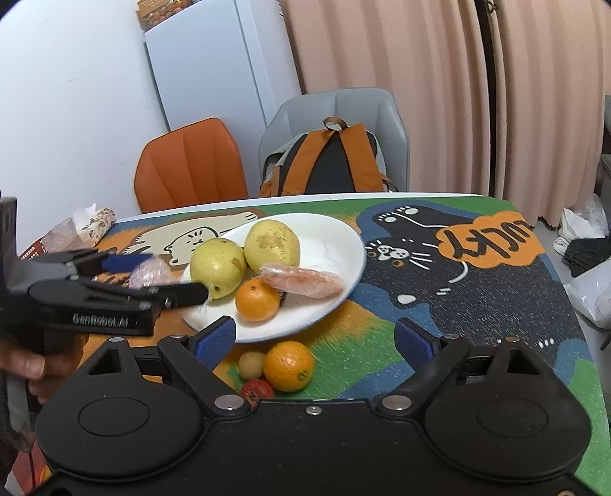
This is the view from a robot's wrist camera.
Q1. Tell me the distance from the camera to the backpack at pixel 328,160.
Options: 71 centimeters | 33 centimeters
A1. 71 centimeters

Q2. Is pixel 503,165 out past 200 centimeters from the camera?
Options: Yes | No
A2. No

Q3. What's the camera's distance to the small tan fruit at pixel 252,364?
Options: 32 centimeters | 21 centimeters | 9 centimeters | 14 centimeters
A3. 21 centimeters

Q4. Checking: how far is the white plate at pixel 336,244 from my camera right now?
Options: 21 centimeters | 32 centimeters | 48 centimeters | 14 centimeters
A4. 32 centimeters

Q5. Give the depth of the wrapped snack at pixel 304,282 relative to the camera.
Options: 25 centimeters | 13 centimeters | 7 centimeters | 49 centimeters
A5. 25 centimeters

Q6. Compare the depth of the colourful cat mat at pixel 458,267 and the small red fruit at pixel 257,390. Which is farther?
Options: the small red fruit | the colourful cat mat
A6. the colourful cat mat

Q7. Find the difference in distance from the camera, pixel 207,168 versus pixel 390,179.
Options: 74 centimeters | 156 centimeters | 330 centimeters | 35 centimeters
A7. 35 centimeters

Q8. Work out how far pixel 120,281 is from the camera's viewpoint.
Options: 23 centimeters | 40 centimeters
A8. 40 centimeters

